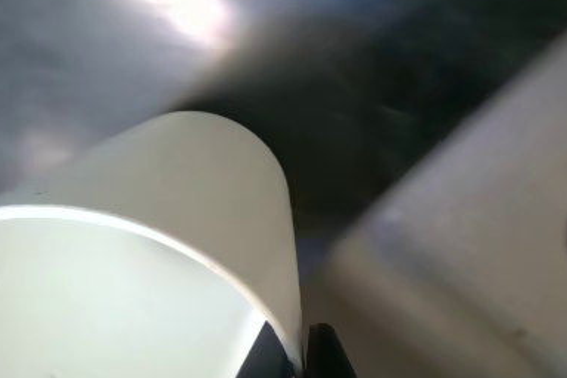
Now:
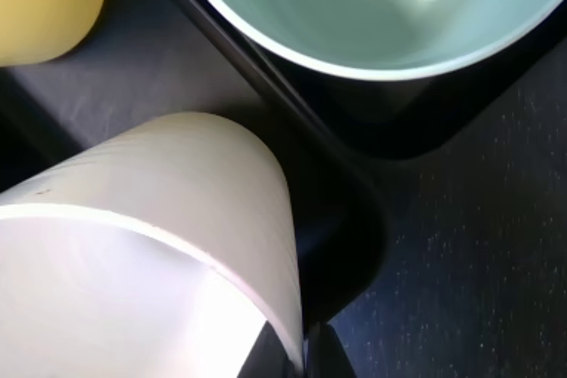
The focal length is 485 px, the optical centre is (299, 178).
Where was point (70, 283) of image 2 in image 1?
moved
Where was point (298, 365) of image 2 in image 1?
on the gripper
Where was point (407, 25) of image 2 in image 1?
out of view
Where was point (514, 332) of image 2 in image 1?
out of view
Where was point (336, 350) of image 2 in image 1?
on the gripper
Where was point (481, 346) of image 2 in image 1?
out of view
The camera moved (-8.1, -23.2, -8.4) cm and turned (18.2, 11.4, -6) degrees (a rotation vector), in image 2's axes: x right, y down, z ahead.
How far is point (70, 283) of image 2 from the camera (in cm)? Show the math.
In image 1: it moved, so can't triangulate
Depth ≈ 12.2 cm
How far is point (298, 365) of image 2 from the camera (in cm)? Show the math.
In image 1: it moves with the camera, so can't triangulate
Depth ≈ 7.7 cm
